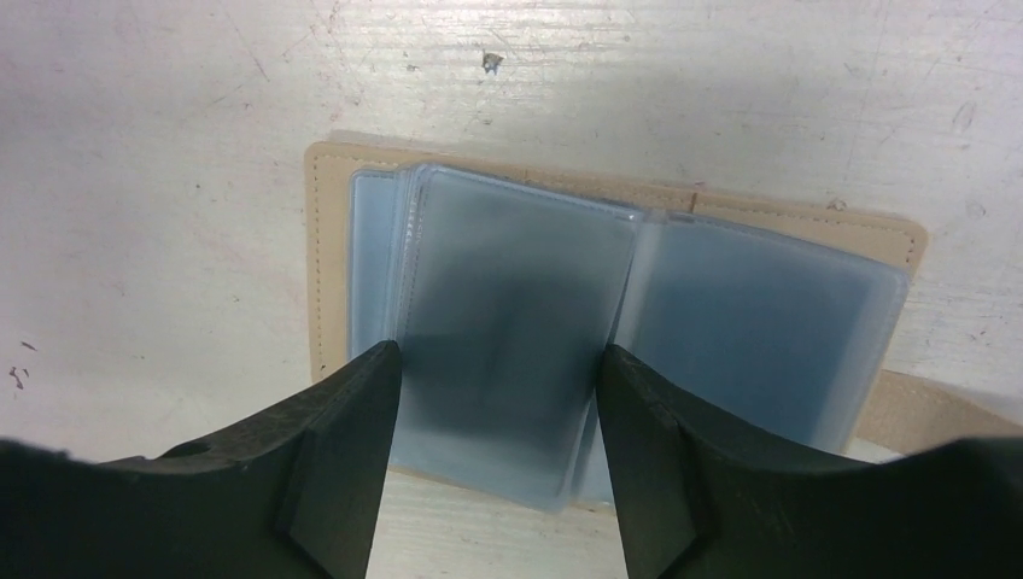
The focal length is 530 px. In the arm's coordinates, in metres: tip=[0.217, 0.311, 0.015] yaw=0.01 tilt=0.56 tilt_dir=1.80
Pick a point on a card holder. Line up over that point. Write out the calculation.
Card holder: at (325, 261)
Spot straight below the gripper: (496, 352)
Offset right in the image ≈ -0.052 m
Offset up in the image ≈ 0.023 m
Image right, in the arm's axes = (cos(yaw), sin(yaw)) = (cos(0.01), sin(0.01)) = (1.000, 0.010)
Image up, in the arm's axes = (-sin(yaw), cos(yaw)) = (-0.010, 1.000)
Move = offset right * image right + offset up * image up = -0.052 * (1.000, 0.010) + 0.023 * (-0.010, 1.000) = (-0.052, 0.022) m
New position = tip + move = (0.217, 0.311) + (-0.052, 0.022) = (0.165, 0.333) m
Distance to move = sqrt((-0.052)^2 + 0.022^2) = 0.056 m
Lined up before the move (within 0.02 m)? 0.056 >= 0.02, so no
